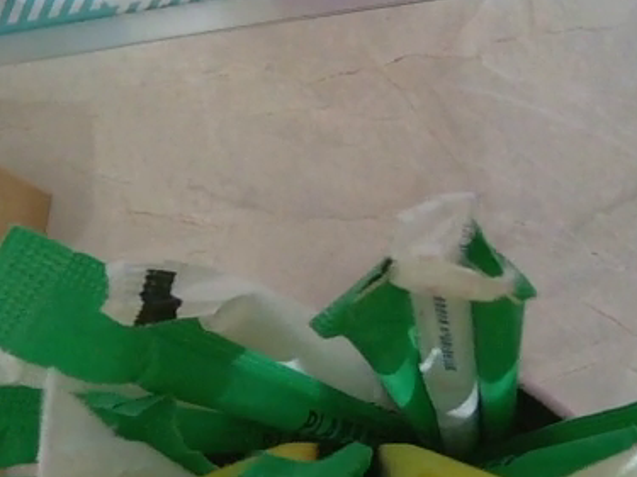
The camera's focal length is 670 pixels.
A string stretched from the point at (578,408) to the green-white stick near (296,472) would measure 0.22 meters.
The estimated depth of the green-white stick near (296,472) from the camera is 0.08 meters.
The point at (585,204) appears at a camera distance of 0.28 meters.
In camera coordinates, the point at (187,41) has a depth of 0.34 meters.
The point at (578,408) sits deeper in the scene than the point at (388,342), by 0.18 meters.
